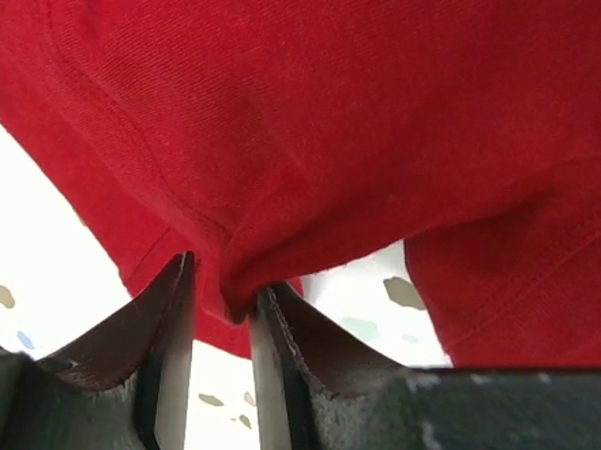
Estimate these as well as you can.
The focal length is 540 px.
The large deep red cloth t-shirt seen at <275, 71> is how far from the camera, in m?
approx. 0.117 m

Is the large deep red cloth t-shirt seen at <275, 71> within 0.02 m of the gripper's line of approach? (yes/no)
no

